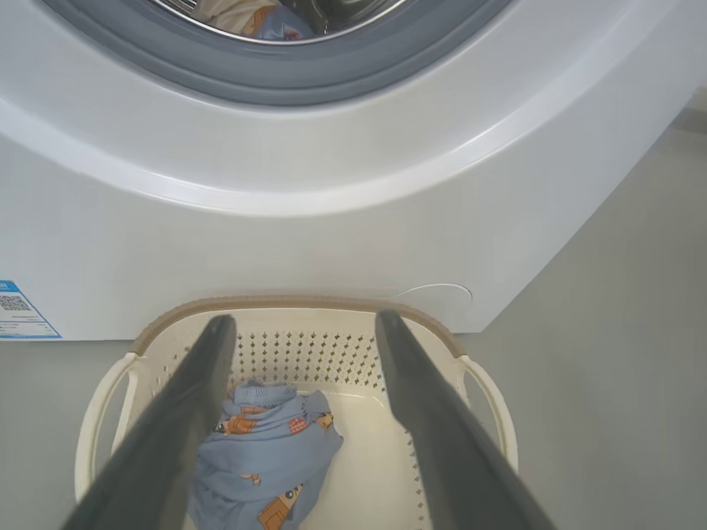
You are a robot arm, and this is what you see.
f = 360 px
Camera distance of the surface at (281, 202)?
(A) 0.28 metres
(B) 0.60 metres
(C) 0.13 metres
(D) 0.06 metres
Answer: (A) 0.28 metres
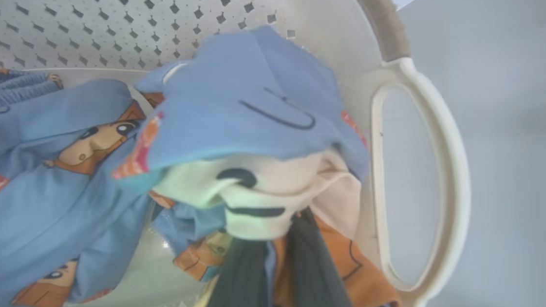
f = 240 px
Camera distance of the surface at (28, 220)?
(A) 1.01 metres
(B) 0.49 metres
(C) 0.23 metres
(D) 0.11 metres
Answer: (D) 0.11 metres
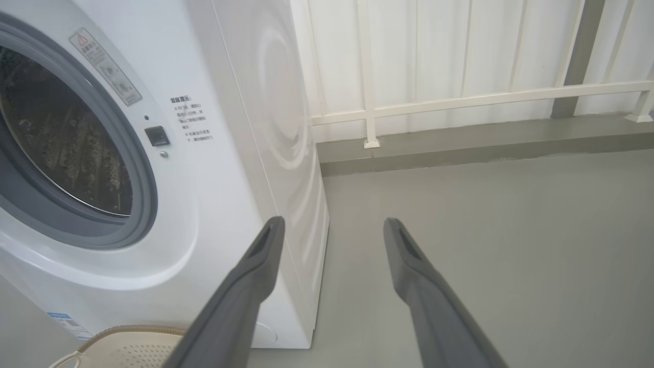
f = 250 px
Camera distance of the surface at (577, 21)?
(A) 0.58 metres
(B) 1.27 metres
(C) 0.86 metres
(D) 1.89 metres
Answer: (C) 0.86 metres
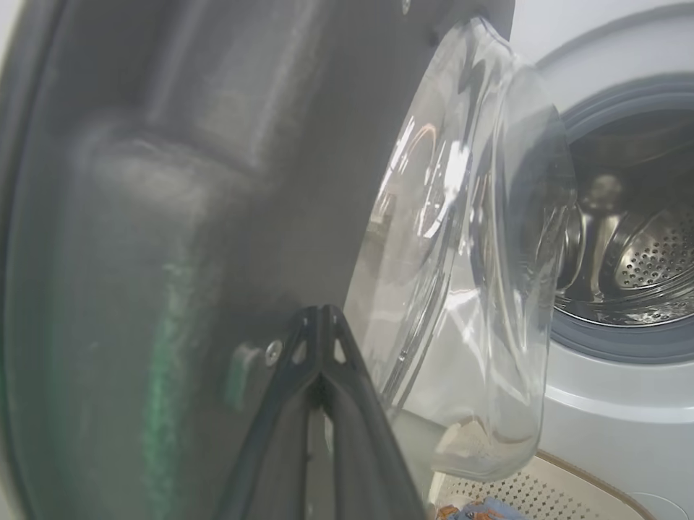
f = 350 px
Camera distance of the surface at (593, 151)?
(A) 0.42 metres
(B) 0.21 metres
Answer: (A) 0.42 metres
